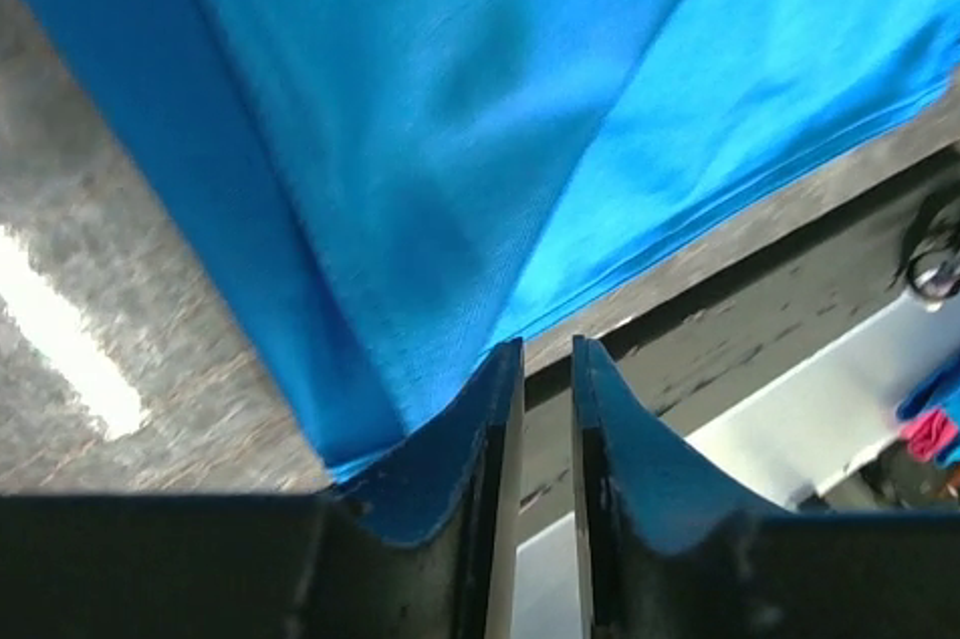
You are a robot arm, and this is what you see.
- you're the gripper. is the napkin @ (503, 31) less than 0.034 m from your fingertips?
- No.
